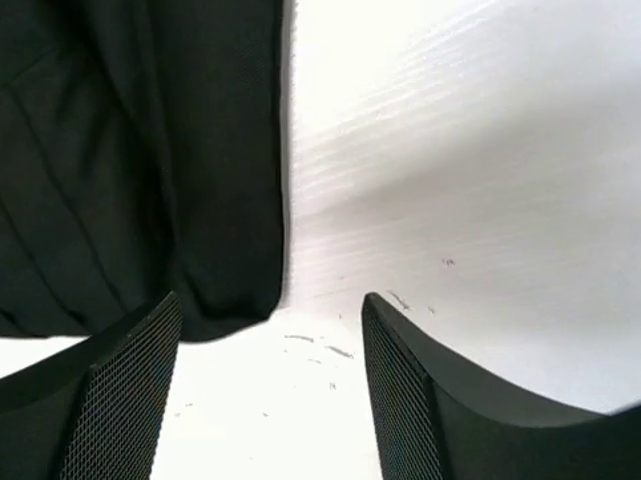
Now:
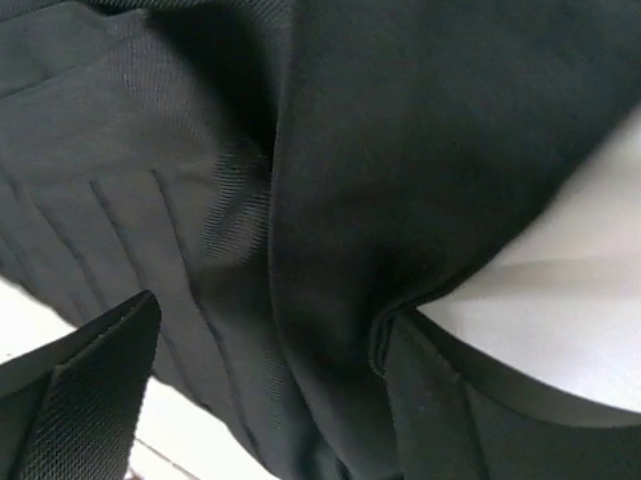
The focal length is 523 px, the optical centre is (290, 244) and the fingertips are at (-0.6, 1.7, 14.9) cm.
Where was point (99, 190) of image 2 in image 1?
out of view
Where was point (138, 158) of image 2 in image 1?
out of view
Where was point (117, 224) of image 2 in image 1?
out of view
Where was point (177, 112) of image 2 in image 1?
[26, 24]
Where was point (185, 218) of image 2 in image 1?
[40, 120]
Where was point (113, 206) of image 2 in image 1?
out of view
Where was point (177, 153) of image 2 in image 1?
[26, 59]
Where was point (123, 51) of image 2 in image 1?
out of view
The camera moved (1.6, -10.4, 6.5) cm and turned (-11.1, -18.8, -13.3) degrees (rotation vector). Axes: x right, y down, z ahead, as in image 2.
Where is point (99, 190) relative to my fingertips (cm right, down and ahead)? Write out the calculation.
Same point in image 1: out of view, so can't triangulate
Depth by eye ≈ 18.1 cm
Right of the camera = (x − centre x) × depth ÷ focal length = (99 − 290) × 18.1 ÷ 523 = -6.6 cm
Down from the camera = (y − centre y) × depth ÷ focal length = (190 − 244) × 18.1 ÷ 523 = -1.9 cm
From the fingertips = (right, down, depth) − fingertips = (-6.6, -1.9, 18.1) − (-0.6, 1.7, 14.9) = (-6.0, -3.6, 3.2) cm
Is that point where the fingertips would close? no
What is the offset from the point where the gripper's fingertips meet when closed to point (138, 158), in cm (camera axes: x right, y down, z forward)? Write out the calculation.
Same point in image 1: out of view, so can't triangulate
Depth by eye ≈ 15.3 cm
Right of the camera = (x − centre x) × depth ÷ focal length = (138 − 290) × 15.3 ÷ 523 = -4.4 cm
Down from the camera = (y − centre y) × depth ÷ focal length = (158 − 244) × 15.3 ÷ 523 = -2.5 cm
From the fingertips = (right, down, depth) − fingertips = (-4.4, -2.5, 15.3) − (-0.6, 1.7, 14.9) = (-3.8, -4.2, 0.4) cm
Is that point where the fingertips would close? no
